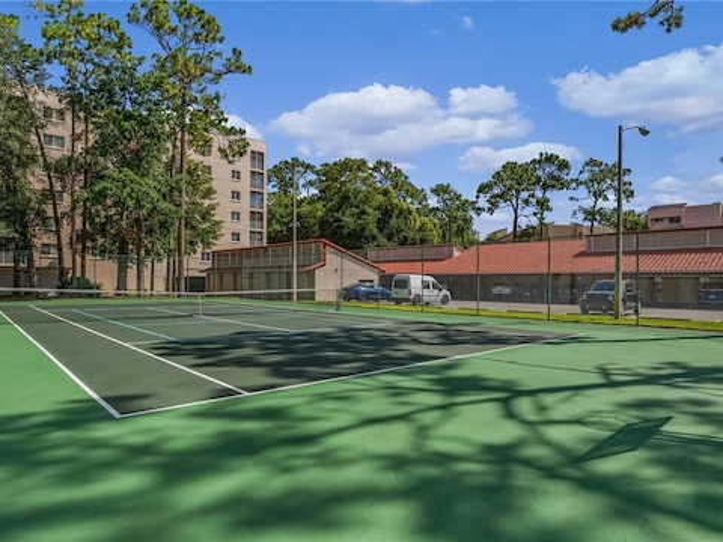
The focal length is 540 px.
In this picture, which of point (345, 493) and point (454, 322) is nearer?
point (345, 493)

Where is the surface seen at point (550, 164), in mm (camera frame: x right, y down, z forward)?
(21550, -12071, 60584)

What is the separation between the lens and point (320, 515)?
3443 millimetres

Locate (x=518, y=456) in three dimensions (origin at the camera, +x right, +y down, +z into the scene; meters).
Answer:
(1.31, 1.55, 4.45)

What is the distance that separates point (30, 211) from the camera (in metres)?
43.9

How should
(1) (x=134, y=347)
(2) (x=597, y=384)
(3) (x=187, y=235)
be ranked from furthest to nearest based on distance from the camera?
1. (3) (x=187, y=235)
2. (1) (x=134, y=347)
3. (2) (x=597, y=384)

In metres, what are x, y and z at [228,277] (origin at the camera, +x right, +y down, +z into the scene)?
(-12.85, 0.67, 52.98)

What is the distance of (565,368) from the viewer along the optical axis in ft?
28.8

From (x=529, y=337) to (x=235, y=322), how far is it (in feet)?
31.6

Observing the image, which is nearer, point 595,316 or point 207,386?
point 207,386

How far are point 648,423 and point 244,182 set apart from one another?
70.6 m

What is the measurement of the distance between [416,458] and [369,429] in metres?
0.92

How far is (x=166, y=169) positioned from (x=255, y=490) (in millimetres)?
44700

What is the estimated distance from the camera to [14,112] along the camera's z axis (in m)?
39.5

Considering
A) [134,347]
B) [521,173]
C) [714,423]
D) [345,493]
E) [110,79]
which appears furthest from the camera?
[521,173]

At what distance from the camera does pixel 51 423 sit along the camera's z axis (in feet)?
18.5

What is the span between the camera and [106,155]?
40.9m

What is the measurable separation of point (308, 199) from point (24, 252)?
40087 millimetres

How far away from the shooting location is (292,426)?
17.8 feet

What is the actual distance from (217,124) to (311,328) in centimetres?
3064

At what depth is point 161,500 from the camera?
370 centimetres

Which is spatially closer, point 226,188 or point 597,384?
point 597,384

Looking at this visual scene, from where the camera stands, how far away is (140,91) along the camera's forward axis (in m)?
40.4
